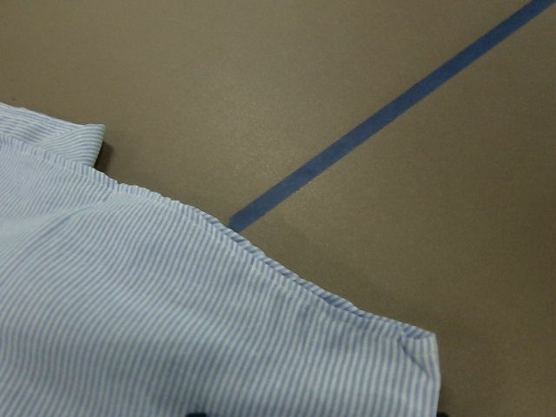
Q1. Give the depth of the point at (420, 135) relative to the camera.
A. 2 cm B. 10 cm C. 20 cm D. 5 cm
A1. C. 20 cm

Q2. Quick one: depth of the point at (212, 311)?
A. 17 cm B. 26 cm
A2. A. 17 cm

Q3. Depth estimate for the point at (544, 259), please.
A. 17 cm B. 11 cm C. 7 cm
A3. A. 17 cm

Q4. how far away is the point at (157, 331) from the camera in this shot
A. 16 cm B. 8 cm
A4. A. 16 cm

